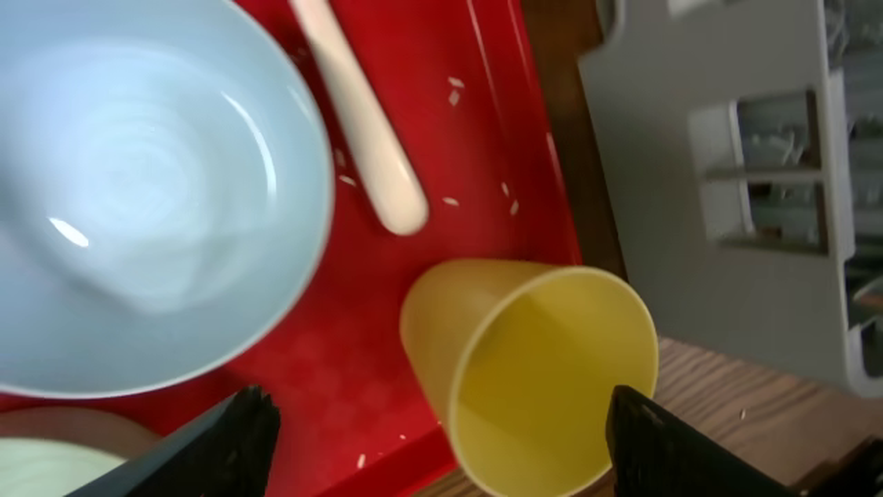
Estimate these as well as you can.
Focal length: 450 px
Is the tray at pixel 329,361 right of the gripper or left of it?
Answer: Left
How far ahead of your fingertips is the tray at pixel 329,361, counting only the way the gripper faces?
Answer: 8.2 centimeters
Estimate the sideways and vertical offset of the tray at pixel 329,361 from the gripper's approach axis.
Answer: Left: 4.8 centimeters, down: 5.6 centimeters
